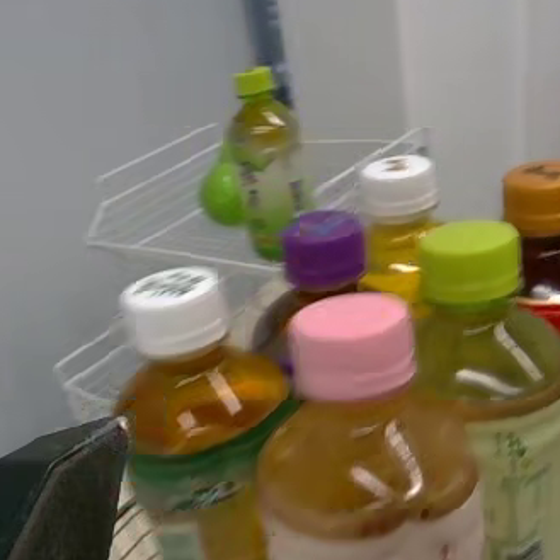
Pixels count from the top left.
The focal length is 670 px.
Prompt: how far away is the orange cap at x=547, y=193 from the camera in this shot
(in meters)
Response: 0.233

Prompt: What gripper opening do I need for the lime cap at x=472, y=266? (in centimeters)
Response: 2.9

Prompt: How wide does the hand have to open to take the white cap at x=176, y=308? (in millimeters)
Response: 29

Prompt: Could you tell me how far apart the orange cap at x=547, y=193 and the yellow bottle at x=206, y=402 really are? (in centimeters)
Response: 13.8

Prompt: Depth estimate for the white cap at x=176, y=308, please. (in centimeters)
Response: 19.4

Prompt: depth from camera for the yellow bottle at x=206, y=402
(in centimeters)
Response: 20.4

